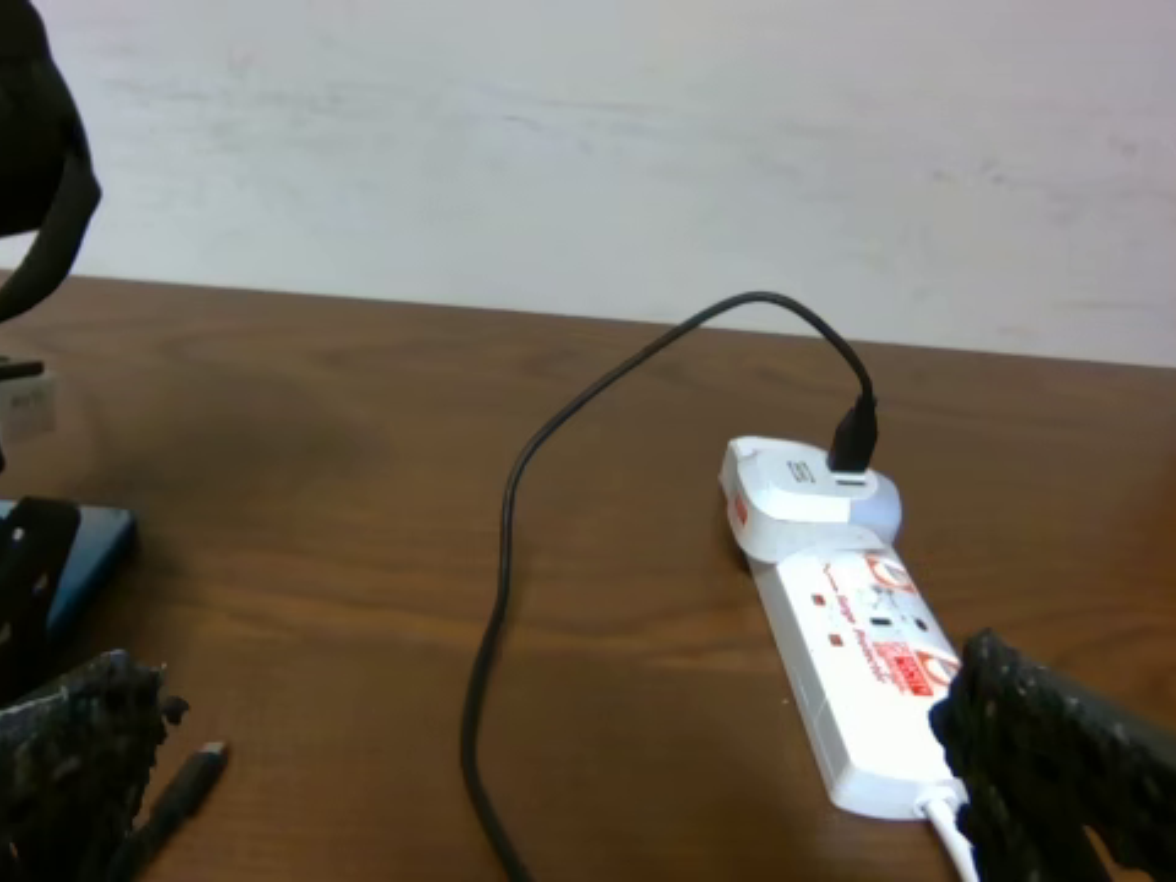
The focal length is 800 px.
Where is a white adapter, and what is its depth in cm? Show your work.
Pixel: (817, 518)
Opposite edges: (780, 647), (920, 595)
Size in pixels = sqrt((920 - 780)^2 + (647 - 595)^2) = 149 px
True size: about 6.2 cm
Depth = focal length * true size / size in pixels = 800 * 6.2 / 149 = 33.3 cm
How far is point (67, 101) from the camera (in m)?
0.221
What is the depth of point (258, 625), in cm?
31.8
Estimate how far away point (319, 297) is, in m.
0.602
